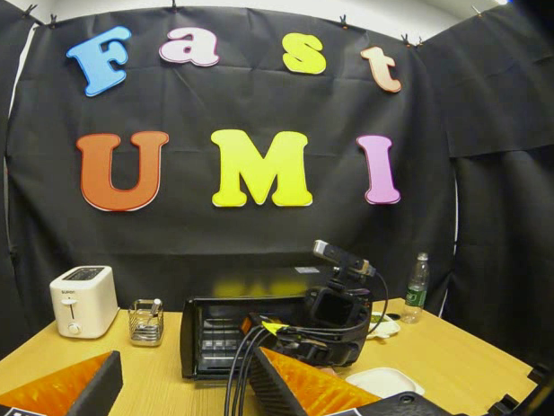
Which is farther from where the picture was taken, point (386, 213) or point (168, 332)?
point (386, 213)

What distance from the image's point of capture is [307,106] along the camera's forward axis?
99.6 centimetres

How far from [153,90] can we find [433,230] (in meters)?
1.160

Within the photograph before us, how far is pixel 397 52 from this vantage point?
1088 millimetres

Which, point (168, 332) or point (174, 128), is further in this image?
point (174, 128)

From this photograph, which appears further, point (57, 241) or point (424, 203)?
point (424, 203)

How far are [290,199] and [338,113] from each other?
419 millimetres

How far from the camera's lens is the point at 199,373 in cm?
40.1

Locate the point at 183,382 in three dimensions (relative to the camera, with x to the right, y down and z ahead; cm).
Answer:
(-13.9, 34.2, 39.1)

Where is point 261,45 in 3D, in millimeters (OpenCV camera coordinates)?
(-5, -712, 952)

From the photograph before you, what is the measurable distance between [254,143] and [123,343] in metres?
0.770

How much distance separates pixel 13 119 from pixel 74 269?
0.695 metres

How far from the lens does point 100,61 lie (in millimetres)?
780

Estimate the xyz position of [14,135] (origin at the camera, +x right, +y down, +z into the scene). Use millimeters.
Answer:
(-868, -327, 654)

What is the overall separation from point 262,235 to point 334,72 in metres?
0.792

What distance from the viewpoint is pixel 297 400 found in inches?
3.53

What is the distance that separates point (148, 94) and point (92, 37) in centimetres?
43.1

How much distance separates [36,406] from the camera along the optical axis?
0.163 feet

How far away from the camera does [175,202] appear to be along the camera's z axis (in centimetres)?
83.0

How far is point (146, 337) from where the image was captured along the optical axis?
50.6cm

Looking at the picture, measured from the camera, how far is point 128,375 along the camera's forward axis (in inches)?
14.93
